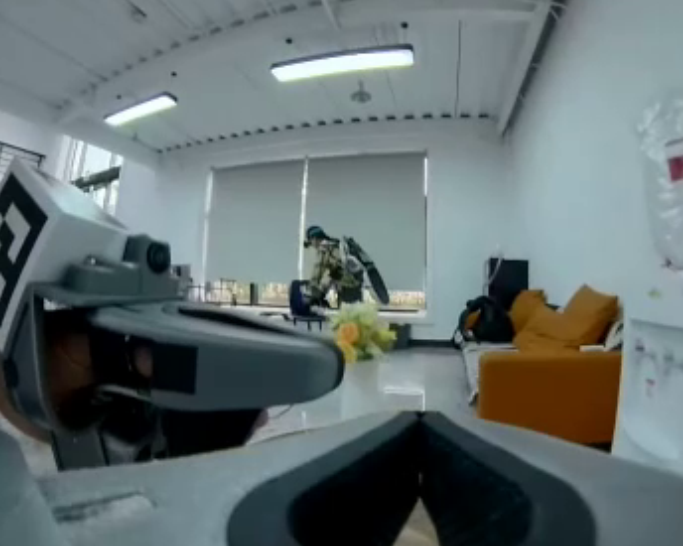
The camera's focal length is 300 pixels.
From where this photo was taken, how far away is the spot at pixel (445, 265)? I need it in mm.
3612 mm
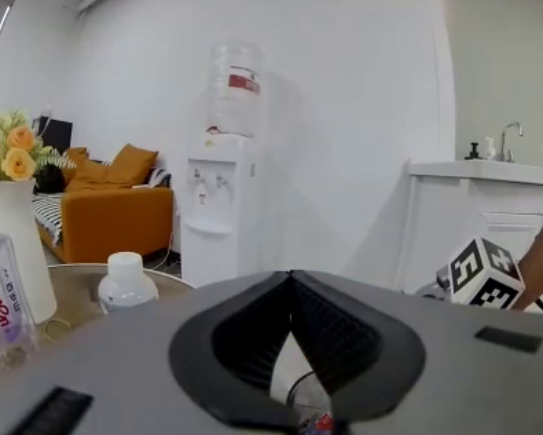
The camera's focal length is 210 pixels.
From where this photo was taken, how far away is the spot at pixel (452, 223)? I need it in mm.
537 mm
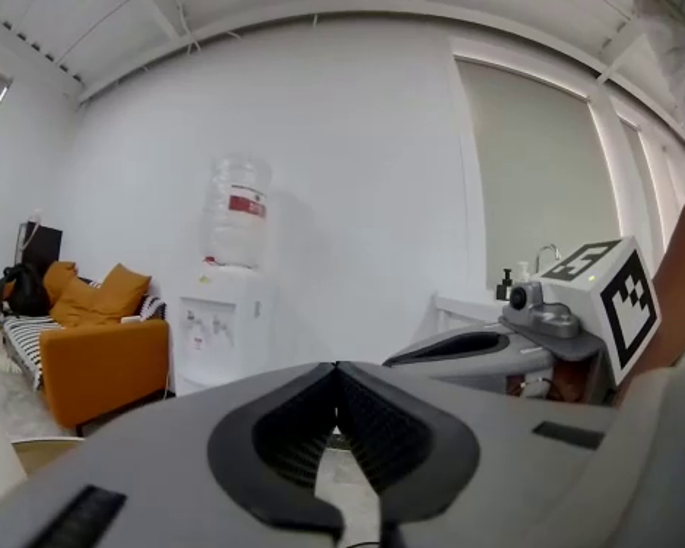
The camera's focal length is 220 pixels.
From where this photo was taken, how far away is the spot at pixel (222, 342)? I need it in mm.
722 mm
